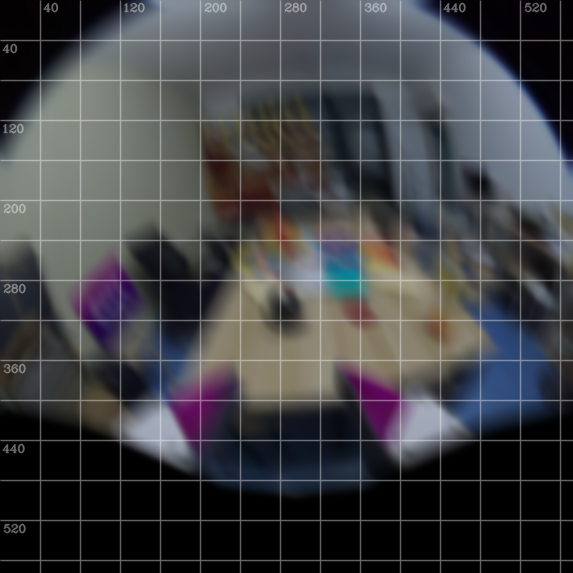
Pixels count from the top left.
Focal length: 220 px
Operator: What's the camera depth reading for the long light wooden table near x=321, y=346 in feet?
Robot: Roughly 1.8 ft.
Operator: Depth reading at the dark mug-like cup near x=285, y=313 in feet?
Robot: Roughly 2.0 ft.
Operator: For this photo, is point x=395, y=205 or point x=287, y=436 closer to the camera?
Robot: Point x=287, y=436.
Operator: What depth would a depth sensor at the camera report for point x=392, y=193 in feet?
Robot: Roughly 11.2 ft.
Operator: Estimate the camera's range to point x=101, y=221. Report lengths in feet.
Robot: Roughly 3.8 ft.
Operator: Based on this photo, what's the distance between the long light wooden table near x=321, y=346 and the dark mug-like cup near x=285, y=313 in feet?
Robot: Roughly 0.4 ft.
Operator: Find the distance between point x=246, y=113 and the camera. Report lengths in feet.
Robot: Roughly 9.3 ft.
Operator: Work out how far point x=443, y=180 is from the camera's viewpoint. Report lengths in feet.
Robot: Roughly 10.1 ft.
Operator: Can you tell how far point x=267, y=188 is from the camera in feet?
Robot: Roughly 10.7 ft.
